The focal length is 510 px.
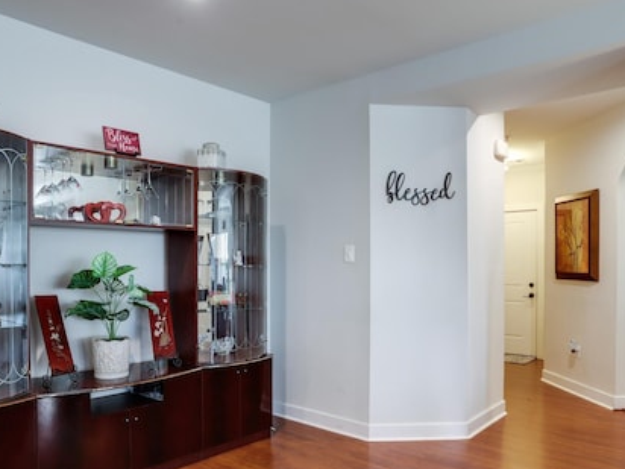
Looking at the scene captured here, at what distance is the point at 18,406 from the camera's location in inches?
96.5

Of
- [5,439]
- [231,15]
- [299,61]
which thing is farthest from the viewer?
[299,61]

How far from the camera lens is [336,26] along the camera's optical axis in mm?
3103

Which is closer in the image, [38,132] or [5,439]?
[5,439]

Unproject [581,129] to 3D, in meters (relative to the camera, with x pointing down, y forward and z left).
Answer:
(-1.04, 5.26, -2.69)

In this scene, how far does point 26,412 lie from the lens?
8.13 ft

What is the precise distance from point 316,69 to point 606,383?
3.85 metres

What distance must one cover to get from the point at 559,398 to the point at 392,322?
2336 mm

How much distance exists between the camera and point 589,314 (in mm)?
5002

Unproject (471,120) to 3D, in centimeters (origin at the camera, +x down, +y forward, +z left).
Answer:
(-86, 399, -121)

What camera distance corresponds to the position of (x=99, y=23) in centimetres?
300

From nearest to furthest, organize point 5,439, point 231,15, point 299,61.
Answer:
1. point 5,439
2. point 231,15
3. point 299,61

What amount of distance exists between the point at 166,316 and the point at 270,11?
203 cm

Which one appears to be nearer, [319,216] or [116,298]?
[116,298]

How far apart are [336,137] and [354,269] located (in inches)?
41.6

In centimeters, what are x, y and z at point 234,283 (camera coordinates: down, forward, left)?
(37, 381, 60)

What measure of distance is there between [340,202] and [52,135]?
6.79 feet

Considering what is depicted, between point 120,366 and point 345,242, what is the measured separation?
189 centimetres

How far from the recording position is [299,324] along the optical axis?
13.9ft

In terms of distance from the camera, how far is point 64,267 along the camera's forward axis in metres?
3.09

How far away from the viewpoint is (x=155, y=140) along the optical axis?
3.64 meters

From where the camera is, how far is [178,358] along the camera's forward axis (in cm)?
346
